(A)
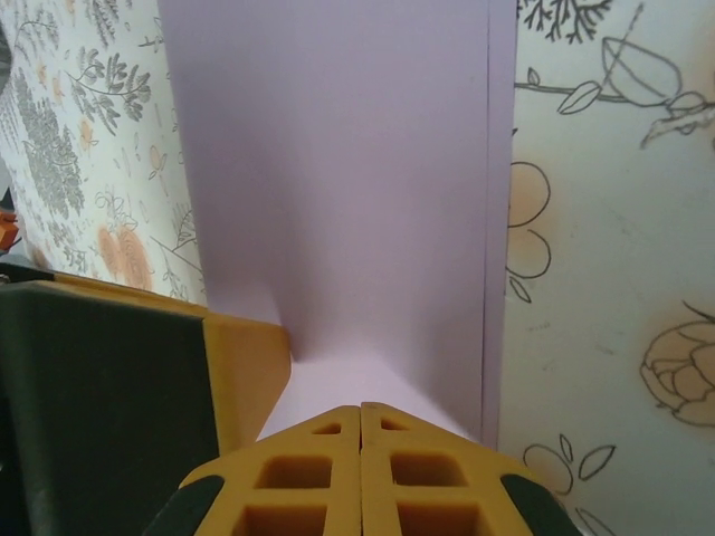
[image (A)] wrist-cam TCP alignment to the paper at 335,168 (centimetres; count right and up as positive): -0.6, 4.7
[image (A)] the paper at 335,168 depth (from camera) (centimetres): 10.4
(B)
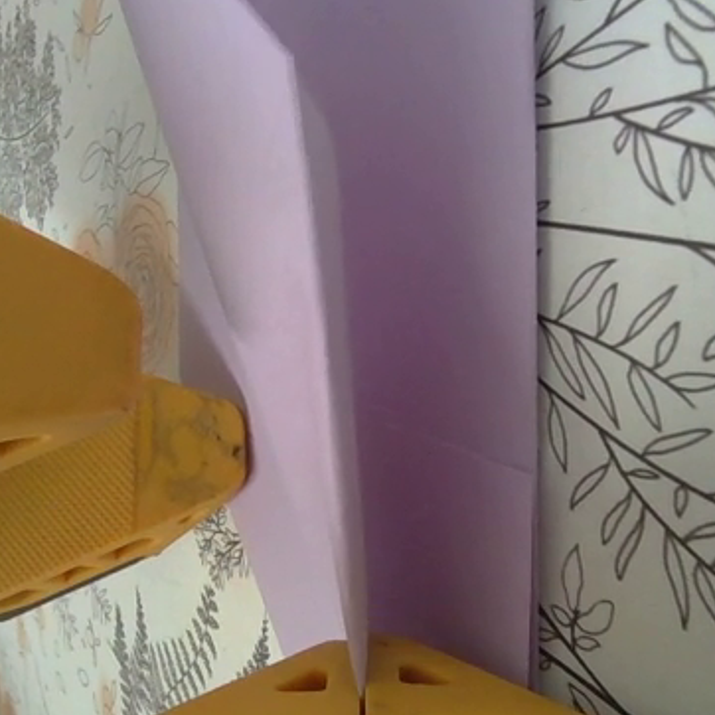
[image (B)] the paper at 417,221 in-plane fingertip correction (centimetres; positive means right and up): 0.7, 4.9
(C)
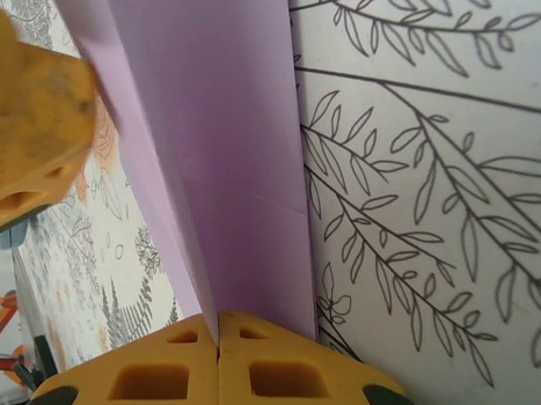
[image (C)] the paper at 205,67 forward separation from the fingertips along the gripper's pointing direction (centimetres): 1.2
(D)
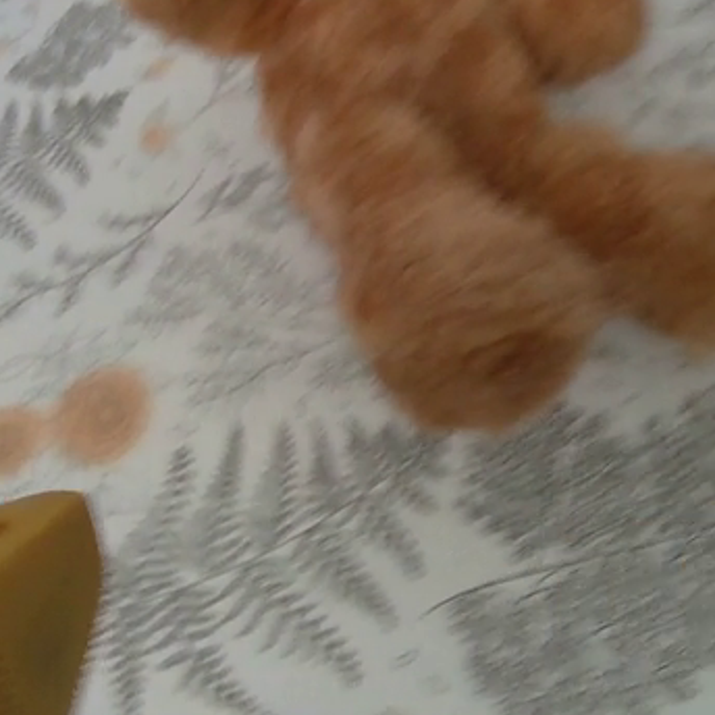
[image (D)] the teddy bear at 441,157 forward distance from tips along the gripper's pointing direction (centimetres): 15.4
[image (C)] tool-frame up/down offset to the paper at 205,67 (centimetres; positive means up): 5.3
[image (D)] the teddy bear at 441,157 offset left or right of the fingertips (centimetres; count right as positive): 0.5
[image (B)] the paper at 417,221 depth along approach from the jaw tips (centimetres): 2.7
